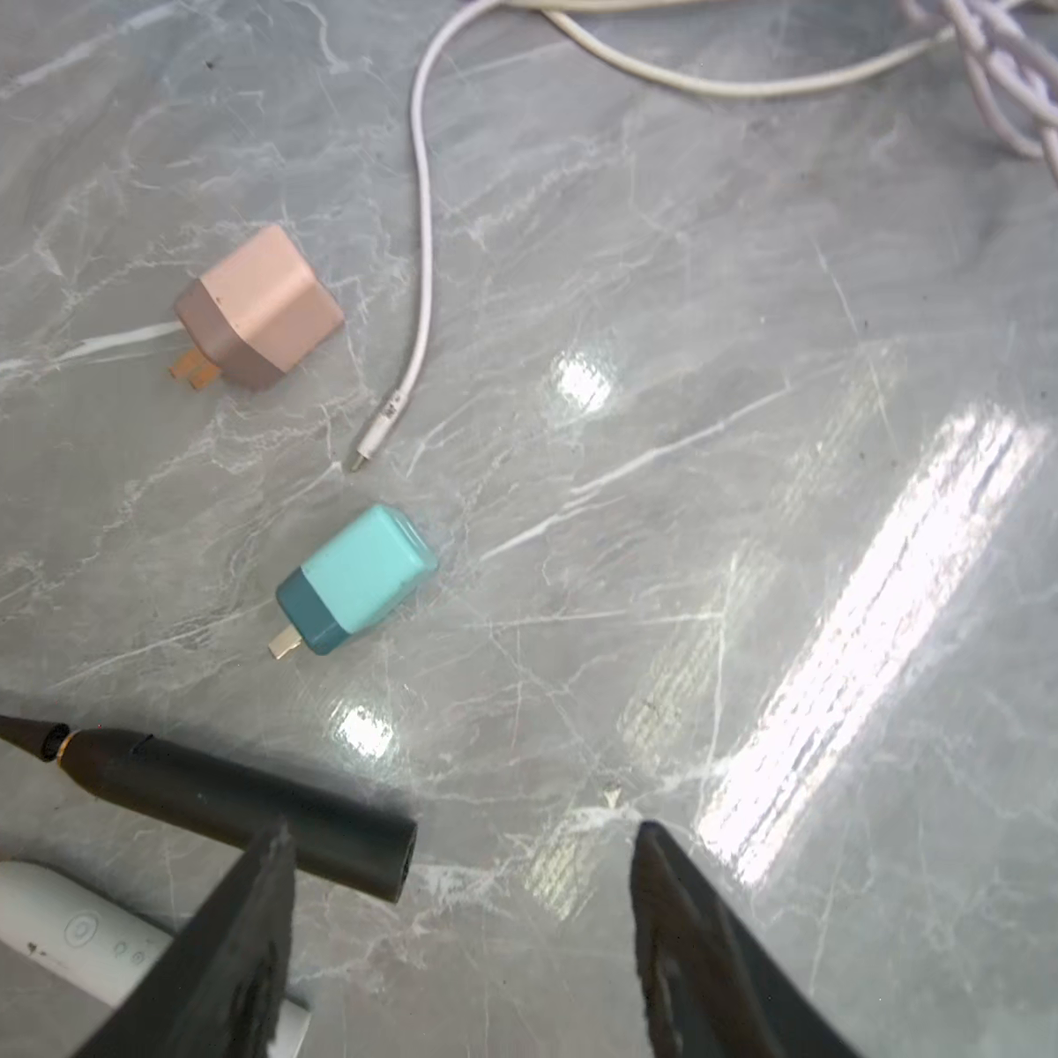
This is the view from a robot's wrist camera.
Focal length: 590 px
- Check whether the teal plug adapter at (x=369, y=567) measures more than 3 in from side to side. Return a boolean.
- False
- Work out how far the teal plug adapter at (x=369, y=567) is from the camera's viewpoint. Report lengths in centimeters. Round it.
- About 19 cm
